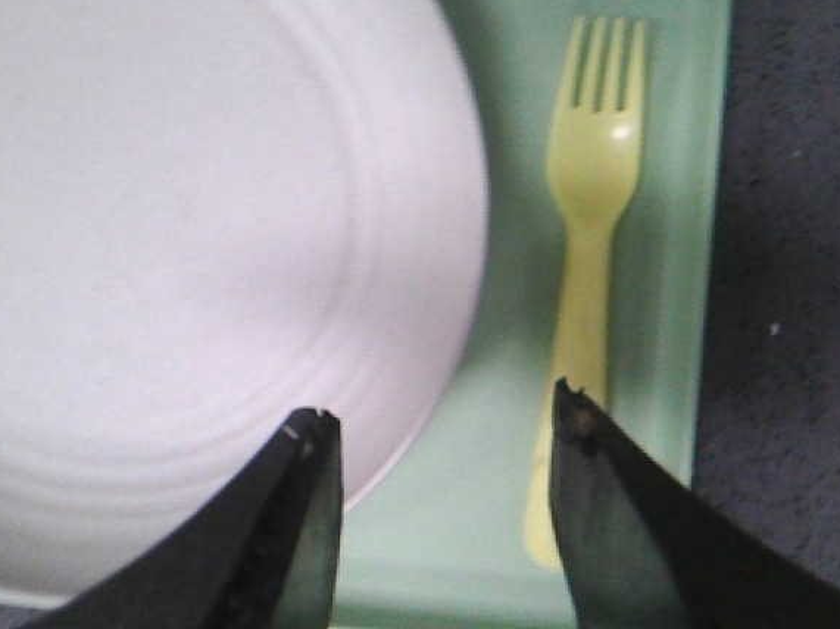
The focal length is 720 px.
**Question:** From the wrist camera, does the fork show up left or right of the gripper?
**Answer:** right

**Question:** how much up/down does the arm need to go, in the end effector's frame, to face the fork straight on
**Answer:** up: 2.9 centimeters

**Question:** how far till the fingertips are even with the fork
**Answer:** around 10.5 centimeters

